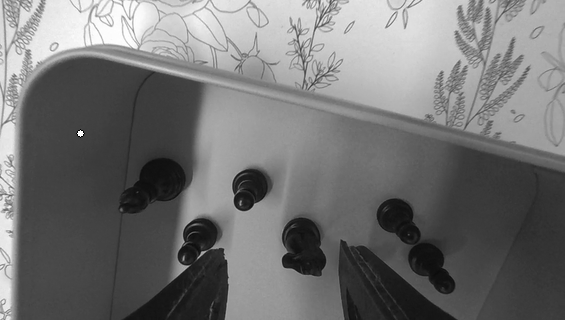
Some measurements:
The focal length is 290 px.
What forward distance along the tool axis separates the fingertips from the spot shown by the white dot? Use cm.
1.5 cm.
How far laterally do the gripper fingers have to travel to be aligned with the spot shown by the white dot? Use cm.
6.9 cm to the left.
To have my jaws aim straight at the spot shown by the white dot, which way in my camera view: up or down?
Up.
